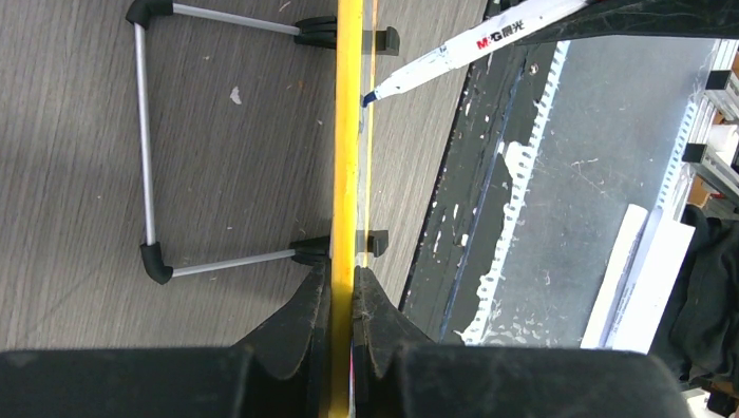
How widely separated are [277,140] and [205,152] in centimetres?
4.9

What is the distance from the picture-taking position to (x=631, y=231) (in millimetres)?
651

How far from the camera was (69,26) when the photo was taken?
0.218 metres

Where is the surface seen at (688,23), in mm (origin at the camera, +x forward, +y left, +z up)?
(128, -86, 50)

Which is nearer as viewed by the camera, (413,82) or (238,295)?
(413,82)

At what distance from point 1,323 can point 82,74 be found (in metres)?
0.135

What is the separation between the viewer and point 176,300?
10.95 inches

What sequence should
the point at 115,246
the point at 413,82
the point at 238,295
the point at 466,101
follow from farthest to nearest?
the point at 466,101 → the point at 238,295 → the point at 115,246 → the point at 413,82

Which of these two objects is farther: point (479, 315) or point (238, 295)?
point (479, 315)

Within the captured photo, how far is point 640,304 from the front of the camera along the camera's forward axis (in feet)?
2.144

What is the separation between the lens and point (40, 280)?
230 millimetres

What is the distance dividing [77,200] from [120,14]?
0.100 meters

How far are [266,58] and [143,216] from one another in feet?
0.401

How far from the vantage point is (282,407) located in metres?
0.047

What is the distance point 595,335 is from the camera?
0.653 m

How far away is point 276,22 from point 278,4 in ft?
0.035

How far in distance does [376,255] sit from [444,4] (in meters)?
0.206

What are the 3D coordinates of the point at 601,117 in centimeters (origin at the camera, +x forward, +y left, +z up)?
(54.8, -27.1, 10.7)

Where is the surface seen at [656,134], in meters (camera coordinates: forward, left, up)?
(0.651, -0.397, 0.103)

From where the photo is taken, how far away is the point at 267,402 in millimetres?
40

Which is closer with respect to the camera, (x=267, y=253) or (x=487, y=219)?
(x=267, y=253)

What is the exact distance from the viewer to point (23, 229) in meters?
0.221

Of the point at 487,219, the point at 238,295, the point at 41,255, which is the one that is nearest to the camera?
the point at 41,255
